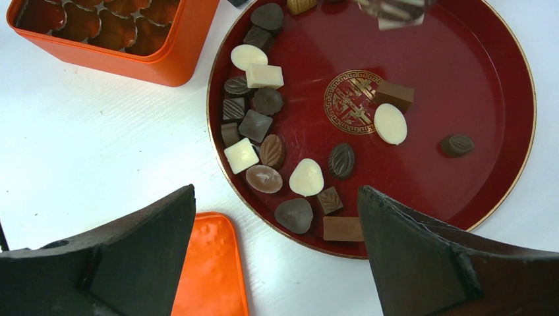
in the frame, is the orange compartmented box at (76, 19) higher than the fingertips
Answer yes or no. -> Yes
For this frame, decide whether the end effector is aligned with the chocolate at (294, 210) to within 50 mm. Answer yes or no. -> No
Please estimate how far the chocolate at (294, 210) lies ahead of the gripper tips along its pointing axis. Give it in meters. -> 0.045 m
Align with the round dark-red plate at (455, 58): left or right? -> Right
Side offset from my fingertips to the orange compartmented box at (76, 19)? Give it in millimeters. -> Left: 215 mm
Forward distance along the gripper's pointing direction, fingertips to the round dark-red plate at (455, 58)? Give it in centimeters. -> 18.1 cm
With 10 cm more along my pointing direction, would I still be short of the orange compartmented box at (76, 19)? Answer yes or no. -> Yes
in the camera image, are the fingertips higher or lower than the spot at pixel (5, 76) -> Lower
